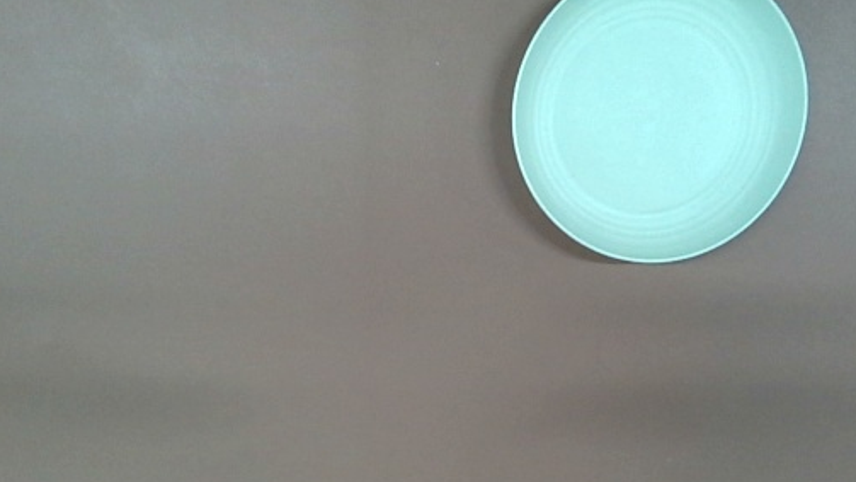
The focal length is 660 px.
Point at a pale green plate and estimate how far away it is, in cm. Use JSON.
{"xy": [659, 116], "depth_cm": 51.3}
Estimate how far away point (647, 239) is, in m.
0.53
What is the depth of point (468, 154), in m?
0.53
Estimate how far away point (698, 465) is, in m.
0.59
